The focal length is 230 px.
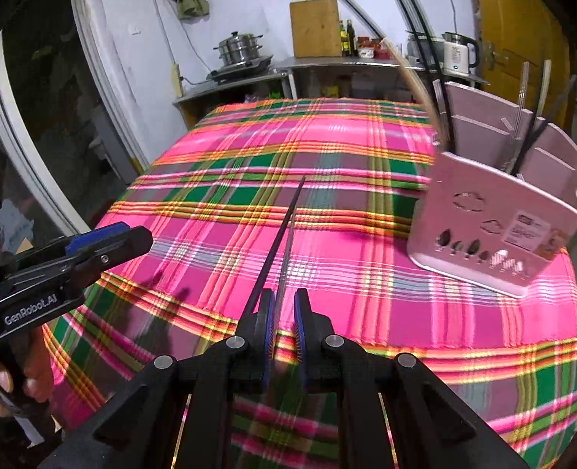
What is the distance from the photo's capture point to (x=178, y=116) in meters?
1.240

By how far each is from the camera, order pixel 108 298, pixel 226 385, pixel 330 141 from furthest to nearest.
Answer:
pixel 330 141
pixel 108 298
pixel 226 385

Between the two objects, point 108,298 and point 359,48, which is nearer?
point 108,298

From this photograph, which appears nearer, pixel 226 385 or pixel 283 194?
pixel 226 385

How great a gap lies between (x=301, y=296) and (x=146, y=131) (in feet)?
4.640

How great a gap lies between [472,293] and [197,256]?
0.901 feet

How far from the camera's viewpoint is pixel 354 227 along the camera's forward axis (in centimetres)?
22.6

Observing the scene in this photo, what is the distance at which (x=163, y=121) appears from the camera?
1.147m

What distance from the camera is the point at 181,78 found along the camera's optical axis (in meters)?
1.120

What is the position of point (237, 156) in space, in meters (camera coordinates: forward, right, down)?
(0.368, -0.084, -0.129)

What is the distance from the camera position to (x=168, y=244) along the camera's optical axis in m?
0.260

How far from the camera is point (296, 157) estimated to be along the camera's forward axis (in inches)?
12.84

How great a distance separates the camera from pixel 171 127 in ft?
4.012

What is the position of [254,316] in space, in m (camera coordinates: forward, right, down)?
(0.096, -0.015, 0.035)

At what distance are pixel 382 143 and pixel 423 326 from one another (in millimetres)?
275

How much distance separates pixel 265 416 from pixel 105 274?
272mm

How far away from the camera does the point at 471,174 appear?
0.107m

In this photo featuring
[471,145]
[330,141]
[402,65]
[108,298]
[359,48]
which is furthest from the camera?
[359,48]

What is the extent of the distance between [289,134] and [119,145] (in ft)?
5.801

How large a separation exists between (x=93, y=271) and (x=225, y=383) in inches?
3.90

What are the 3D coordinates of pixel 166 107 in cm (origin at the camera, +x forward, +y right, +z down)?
(112.9, -73.6, -78.0)

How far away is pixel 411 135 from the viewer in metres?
0.337

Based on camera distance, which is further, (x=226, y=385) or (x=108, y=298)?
(x=108, y=298)
